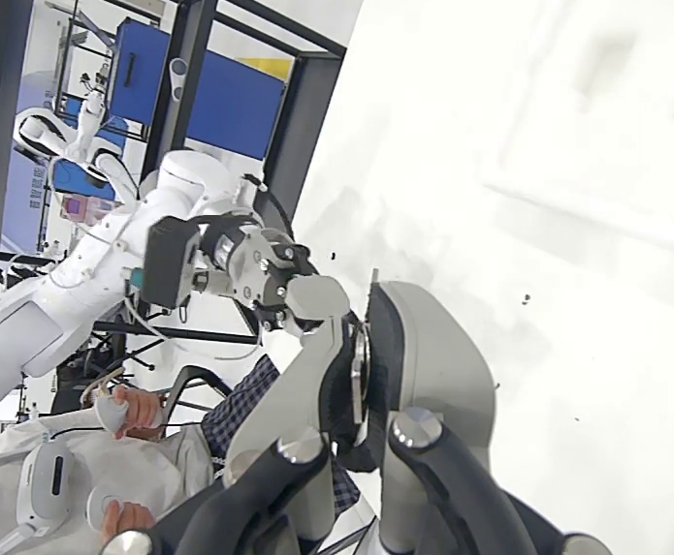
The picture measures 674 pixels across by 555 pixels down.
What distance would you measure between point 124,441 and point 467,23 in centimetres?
96.6

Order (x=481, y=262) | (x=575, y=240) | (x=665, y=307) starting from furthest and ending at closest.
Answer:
1. (x=481, y=262)
2. (x=575, y=240)
3. (x=665, y=307)

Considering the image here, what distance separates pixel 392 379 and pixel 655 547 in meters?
0.297

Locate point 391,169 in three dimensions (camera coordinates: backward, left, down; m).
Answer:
(-0.584, -0.062, -0.131)

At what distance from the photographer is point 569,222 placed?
1.197 ft

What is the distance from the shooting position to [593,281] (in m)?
0.337

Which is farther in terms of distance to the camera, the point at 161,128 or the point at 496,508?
the point at 161,128

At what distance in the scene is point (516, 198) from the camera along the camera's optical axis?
380 millimetres

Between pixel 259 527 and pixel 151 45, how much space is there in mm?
2191

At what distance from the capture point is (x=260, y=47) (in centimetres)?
272.3

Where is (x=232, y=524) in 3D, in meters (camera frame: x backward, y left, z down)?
(-0.070, 0.017, 0.039)

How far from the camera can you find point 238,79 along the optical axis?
215.2 centimetres

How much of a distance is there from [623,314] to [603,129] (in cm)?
13.3

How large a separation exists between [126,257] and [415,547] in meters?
0.497

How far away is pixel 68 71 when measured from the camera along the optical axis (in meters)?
3.705

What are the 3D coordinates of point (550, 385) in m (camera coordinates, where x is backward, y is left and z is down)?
(-0.351, -0.167, 0.087)

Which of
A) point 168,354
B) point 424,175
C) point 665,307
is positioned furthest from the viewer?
point 168,354

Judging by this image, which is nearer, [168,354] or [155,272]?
[155,272]

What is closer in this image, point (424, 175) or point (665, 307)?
point (665, 307)

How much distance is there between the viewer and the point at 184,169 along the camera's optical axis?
0.499 metres

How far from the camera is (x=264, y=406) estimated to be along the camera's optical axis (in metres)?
0.098

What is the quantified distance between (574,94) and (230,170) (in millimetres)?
339

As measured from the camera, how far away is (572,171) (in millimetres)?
334
